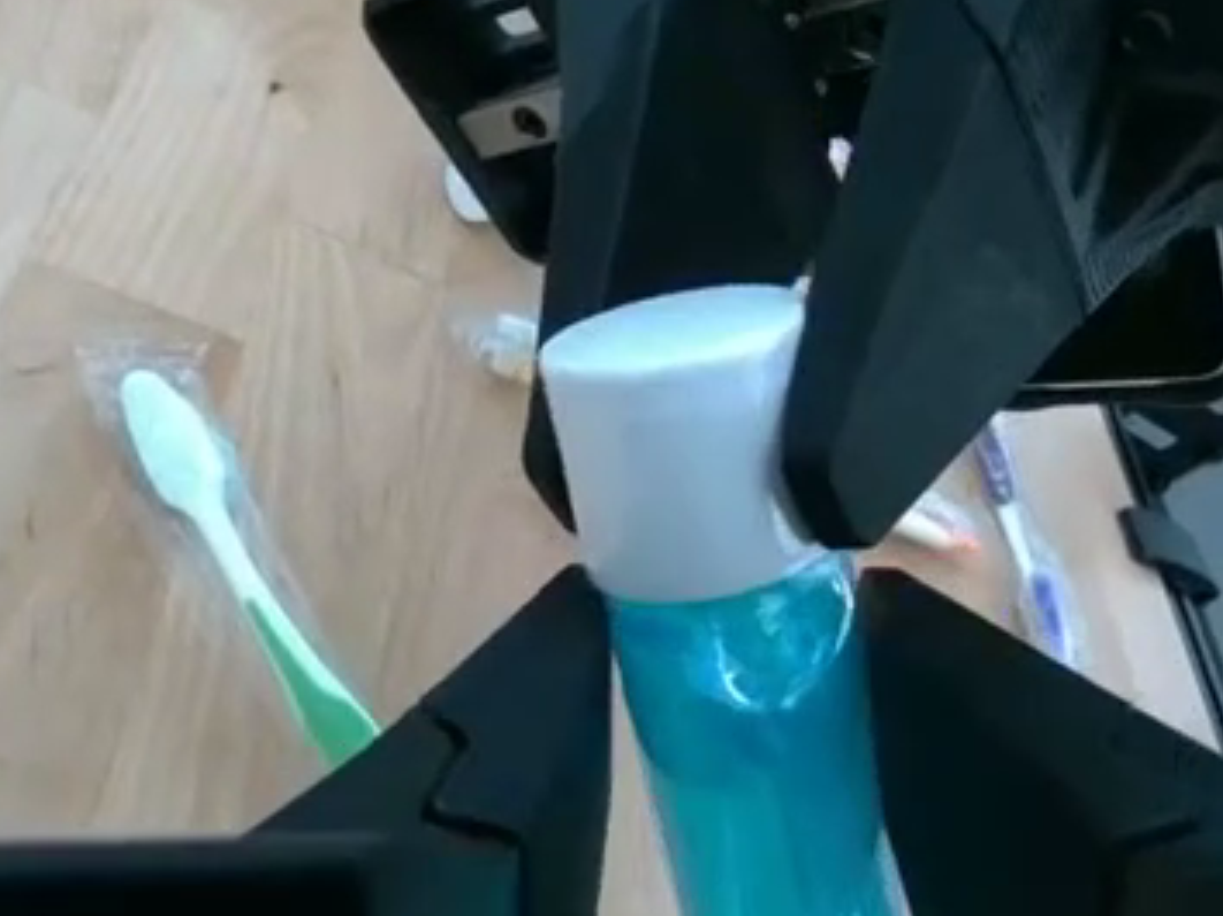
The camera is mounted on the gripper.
To put the toothbrush at pixel <174, 440> on the opposite side of the white cap at pixel <665, 371> in the camera's view, should it be moved left or right?
Answer: Right
Suppose the wrist-camera picture is spun 180 degrees. Of the toothbrush at pixel <174, 440> or the teal tube at pixel <741, 665>, which ends up closer to the image's top?
Answer: The teal tube
The toothbrush at pixel <174, 440> should sit in the middle of the final image. Trimming is not allowed, only adding canvas: which side, right or left?
Answer: Left
With y growing downward, would a filter keeping objects whose y is smaller than the y of the teal tube at pixel <741, 665> keep the toothbrush at pixel <174, 440>?
Answer: Yes
Would the toothbrush at pixel <174, 440> need a longer hook than the teal tube at pixel <741, 665> to pull it in to the camera?
Answer: Yes
In a depth visualization where nearer surfaces are drawn brighter, which would appear brighter, the white cap at pixel <665, 371> or the toothbrush at pixel <174, 440>?
Answer: The white cap
